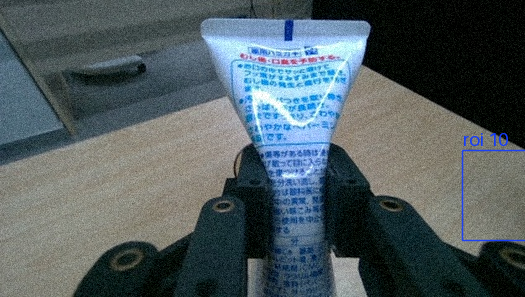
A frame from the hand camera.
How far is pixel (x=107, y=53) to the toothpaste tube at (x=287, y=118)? about 57.2 inches
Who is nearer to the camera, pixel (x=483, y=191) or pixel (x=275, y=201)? pixel (x=275, y=201)
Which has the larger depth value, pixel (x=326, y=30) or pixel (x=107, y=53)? pixel (x=107, y=53)
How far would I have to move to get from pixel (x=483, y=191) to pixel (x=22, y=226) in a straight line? about 22.4 inches
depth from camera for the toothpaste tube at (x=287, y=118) about 3.4 inches
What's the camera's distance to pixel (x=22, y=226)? about 12.1 inches
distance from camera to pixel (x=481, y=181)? about 14.2 inches
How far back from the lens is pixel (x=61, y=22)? about 43.4 inches
